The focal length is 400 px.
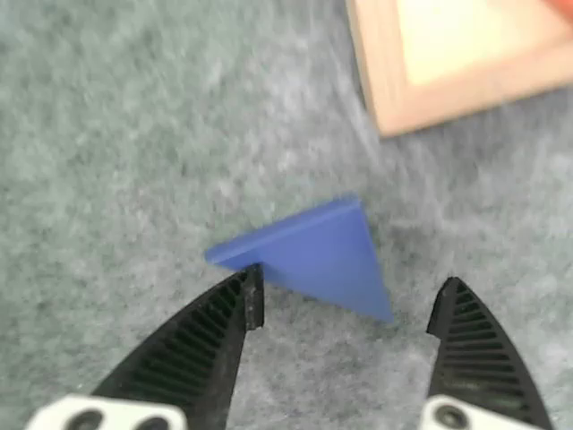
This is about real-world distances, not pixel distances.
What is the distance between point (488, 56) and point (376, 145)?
3.7 cm

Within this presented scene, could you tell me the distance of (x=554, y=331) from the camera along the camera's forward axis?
0.521 feet

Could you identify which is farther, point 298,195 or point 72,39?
point 298,195

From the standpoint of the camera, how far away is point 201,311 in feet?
0.334

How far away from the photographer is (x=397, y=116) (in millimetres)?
108

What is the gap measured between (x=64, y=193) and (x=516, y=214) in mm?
140

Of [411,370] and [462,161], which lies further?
[411,370]

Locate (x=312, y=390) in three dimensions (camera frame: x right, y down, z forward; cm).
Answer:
(0.6, 6.7, 15.6)

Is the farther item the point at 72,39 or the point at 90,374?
the point at 90,374

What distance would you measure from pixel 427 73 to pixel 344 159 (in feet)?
0.105

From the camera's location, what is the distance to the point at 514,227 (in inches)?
5.42

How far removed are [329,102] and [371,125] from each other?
0.047ft

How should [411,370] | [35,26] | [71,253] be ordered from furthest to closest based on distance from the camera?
1. [411,370]
2. [71,253]
3. [35,26]

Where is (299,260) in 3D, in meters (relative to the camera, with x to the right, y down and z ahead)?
(0.001, 0.014, 0.124)

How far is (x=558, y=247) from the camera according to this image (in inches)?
5.63

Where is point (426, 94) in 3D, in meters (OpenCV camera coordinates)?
(0.035, -0.032, 0.106)

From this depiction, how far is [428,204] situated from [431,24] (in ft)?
0.172

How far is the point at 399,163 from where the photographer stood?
12.2 cm

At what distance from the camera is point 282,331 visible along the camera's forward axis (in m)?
0.143

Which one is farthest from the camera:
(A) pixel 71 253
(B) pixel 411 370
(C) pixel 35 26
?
(B) pixel 411 370

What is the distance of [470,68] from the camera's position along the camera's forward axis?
0.108 meters

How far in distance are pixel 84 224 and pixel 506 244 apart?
0.447ft

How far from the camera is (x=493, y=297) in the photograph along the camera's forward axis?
149 mm
